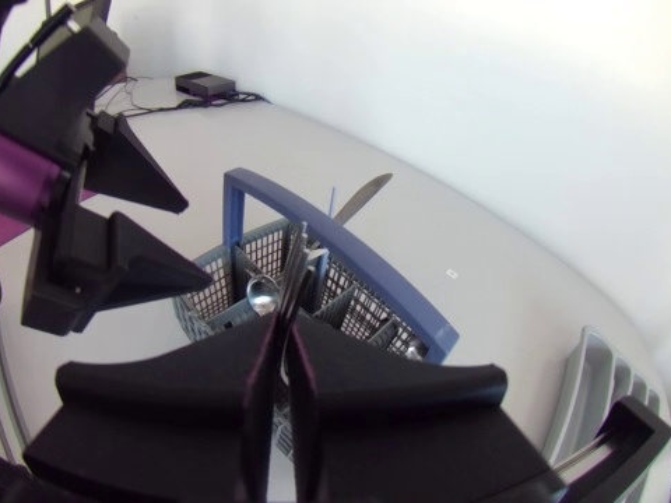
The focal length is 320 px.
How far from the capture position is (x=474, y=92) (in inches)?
22.57

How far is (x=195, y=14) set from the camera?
92.7 cm

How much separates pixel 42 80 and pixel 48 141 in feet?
0.091

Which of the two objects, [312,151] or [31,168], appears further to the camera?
[312,151]

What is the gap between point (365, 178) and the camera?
2.206ft

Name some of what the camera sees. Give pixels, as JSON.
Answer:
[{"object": "organizer", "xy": [593, 384]}]

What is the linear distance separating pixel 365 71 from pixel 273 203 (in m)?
0.656

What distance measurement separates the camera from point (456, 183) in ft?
2.330

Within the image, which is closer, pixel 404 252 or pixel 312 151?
pixel 404 252

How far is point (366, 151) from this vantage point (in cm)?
77.4

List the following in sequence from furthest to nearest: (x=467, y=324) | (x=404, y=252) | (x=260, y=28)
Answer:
1. (x=260, y=28)
2. (x=404, y=252)
3. (x=467, y=324)

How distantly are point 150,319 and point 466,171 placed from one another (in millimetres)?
687

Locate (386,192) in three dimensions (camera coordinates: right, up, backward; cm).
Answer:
(10.7, 12.1, -64.7)

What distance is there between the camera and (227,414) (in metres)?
0.039

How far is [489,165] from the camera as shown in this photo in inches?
24.98

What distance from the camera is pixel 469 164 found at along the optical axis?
0.666 metres

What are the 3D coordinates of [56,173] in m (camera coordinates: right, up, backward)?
(-0.117, 0.032, -0.093)

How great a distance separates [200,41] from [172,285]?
128.1 cm
